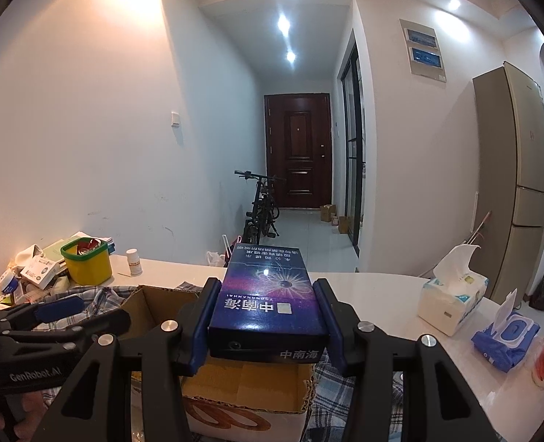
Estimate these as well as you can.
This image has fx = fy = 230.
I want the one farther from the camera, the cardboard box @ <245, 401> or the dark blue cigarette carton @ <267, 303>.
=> The cardboard box
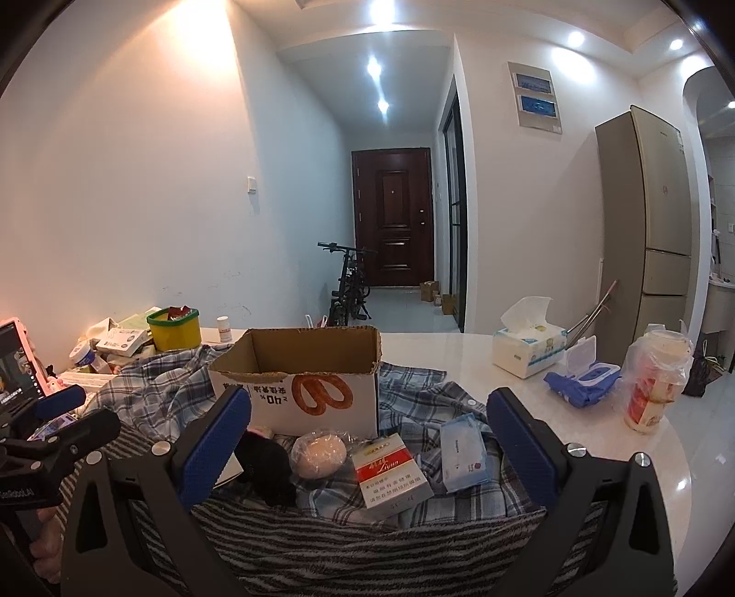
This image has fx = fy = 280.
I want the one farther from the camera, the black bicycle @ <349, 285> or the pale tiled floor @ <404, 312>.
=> The pale tiled floor
